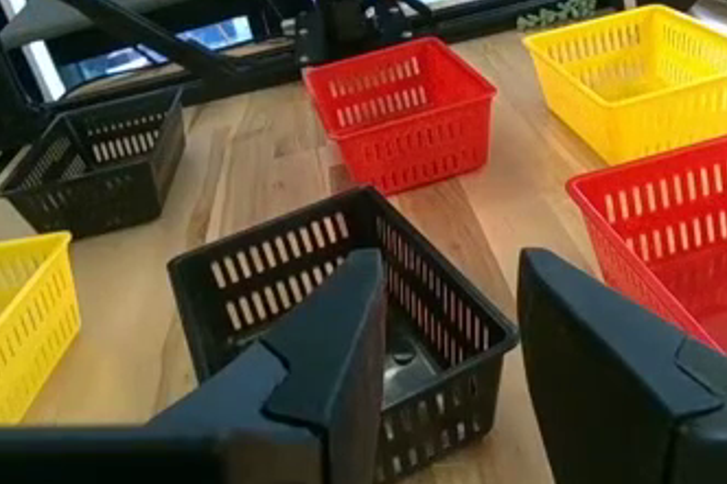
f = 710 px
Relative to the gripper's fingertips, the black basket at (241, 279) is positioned 8 centimetres to the left, 12 centimetres down and 21 centimetres forward.
